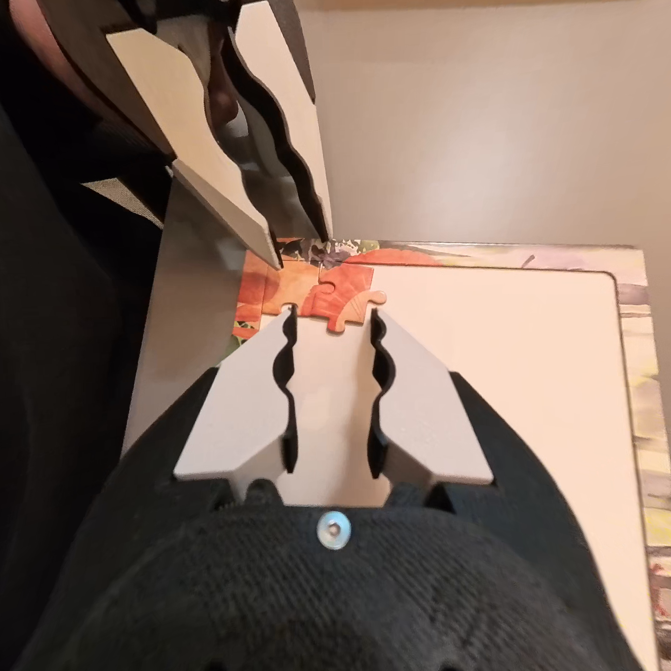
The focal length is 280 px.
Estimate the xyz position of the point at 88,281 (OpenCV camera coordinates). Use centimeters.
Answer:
(-14.0, -3.1, 16.0)

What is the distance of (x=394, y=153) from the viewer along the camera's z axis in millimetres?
180

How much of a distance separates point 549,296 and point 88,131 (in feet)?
1.178

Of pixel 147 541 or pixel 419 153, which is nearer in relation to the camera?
pixel 147 541

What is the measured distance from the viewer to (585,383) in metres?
0.138

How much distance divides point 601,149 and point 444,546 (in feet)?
0.747

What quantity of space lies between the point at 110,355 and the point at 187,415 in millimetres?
123

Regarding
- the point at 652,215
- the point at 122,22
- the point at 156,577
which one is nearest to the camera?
the point at 156,577

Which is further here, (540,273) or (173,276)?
(173,276)

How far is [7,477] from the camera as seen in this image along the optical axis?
0.411 feet

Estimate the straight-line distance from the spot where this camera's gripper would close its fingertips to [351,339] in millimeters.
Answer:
19

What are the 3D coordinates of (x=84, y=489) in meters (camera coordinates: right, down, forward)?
(-0.127, 0.078, 0.143)

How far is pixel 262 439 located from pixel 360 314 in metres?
0.102

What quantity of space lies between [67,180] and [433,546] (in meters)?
0.323

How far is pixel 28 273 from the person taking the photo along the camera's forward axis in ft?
0.454

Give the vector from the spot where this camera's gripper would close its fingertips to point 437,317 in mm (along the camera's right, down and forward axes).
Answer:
(56, 5, 2)

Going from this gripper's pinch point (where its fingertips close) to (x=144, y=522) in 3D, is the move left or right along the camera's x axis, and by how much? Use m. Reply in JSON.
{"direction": "left", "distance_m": 0.037}

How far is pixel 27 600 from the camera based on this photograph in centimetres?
12.6

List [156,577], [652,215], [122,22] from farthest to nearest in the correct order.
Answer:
[652,215], [122,22], [156,577]

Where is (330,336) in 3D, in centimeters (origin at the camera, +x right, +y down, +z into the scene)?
(-0.3, 0.1, 16.0)

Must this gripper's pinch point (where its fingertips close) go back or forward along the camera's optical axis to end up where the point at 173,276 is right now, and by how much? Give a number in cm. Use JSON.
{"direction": "forward", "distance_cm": 2.9}

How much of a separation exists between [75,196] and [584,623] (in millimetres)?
320

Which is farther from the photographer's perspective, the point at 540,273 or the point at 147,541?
the point at 540,273

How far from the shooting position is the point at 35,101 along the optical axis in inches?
7.79

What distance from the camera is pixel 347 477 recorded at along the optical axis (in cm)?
14.2

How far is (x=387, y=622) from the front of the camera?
40 mm

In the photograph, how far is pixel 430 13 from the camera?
0.655 ft
